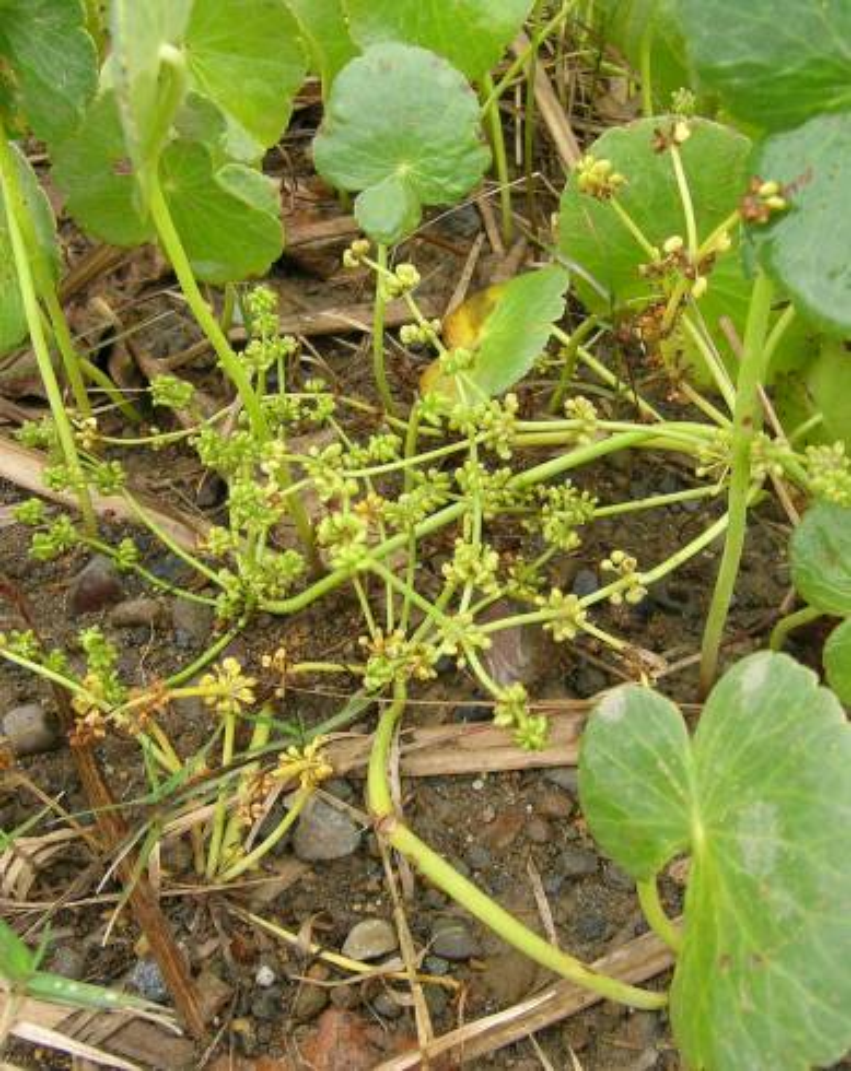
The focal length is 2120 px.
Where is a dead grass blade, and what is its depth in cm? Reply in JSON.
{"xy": [469, 748], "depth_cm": 45.4}
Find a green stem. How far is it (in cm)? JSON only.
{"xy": [740, 471], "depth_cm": 41.1}
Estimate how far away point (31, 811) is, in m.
0.45
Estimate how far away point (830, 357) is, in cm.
46.9
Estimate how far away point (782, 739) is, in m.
0.37
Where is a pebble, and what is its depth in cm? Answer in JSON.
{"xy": [324, 833], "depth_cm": 44.4}
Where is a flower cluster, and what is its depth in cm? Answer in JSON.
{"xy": [397, 658], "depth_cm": 41.9}
